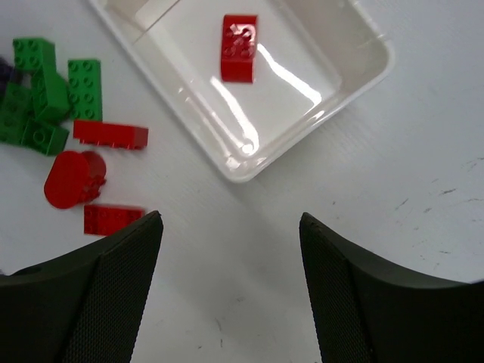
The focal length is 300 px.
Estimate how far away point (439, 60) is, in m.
0.27
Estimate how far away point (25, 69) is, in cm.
30.1
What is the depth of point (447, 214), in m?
0.28
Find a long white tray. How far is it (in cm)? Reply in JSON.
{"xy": [323, 53], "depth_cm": 28.0}
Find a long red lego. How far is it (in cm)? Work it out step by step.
Pixel: (101, 134)
Edges: (73, 130), (146, 139)
Size in pixels = √((146 − 73)² + (139 − 130)²) = 74 px
Physical size ≈ 6.9 cm
Depth = focal length × physical size ÷ size in pixels = 300 × 6.9 ÷ 74 = 28.0 cm
